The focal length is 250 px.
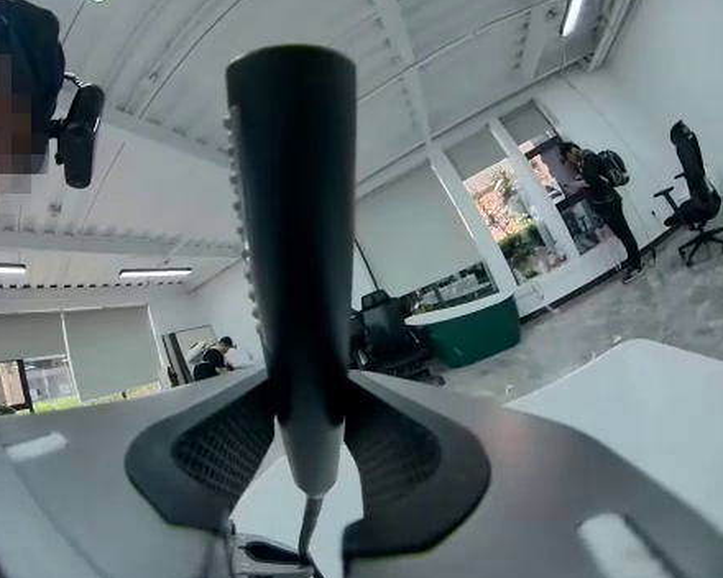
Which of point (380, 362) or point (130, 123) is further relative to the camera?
point (380, 362)

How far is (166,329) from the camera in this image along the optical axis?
407.8cm

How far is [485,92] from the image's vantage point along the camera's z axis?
2584 mm

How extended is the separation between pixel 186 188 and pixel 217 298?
2.96m

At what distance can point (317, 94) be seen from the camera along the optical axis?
4.6 centimetres

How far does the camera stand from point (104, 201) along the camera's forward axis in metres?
1.51

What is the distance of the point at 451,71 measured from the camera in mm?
2020

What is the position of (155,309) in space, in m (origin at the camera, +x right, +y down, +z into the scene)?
(-4.076, 0.556, 3.936)

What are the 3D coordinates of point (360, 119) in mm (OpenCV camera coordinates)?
(51, -1810, 2288)

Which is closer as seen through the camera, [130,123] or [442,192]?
[130,123]

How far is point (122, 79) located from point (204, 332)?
467.8 cm

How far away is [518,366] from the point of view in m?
2.12

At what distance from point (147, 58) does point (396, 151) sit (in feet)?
9.92

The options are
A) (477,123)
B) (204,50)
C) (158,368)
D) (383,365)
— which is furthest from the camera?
(158,368)

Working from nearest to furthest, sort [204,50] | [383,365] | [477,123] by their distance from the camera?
[204,50] < [383,365] < [477,123]

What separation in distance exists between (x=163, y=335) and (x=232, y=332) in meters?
1.42

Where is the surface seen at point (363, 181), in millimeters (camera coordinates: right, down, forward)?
(73, -1588, 3462)

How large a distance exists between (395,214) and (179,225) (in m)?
3.04

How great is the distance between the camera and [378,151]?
302.3 cm

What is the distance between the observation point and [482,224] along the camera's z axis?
10.170ft

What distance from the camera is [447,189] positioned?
10.475 feet

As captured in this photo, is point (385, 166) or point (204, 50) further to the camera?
point (385, 166)

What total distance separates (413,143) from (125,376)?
6161 millimetres
